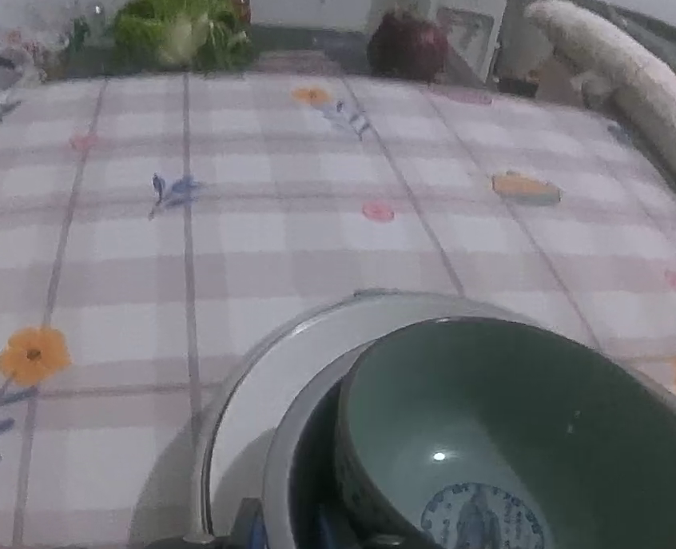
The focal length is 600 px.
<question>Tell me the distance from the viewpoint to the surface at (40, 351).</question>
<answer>approximately 260 millimetres</answer>
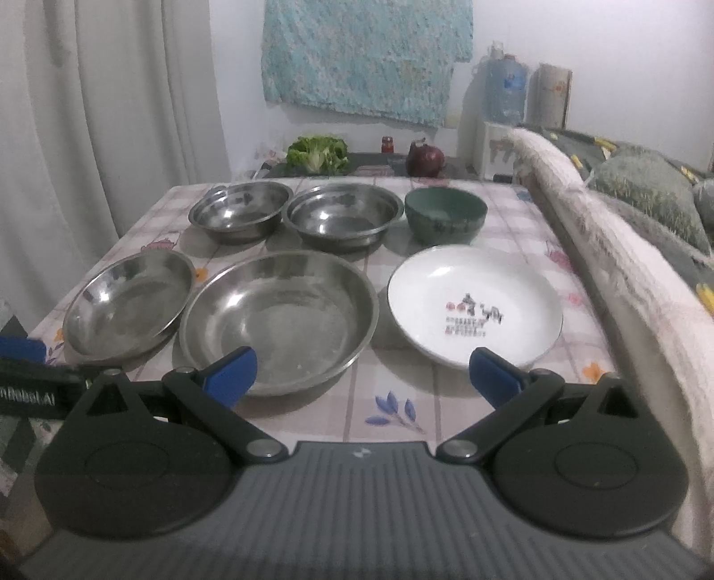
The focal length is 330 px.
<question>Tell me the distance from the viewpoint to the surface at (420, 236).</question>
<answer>approximately 447 millimetres</answer>
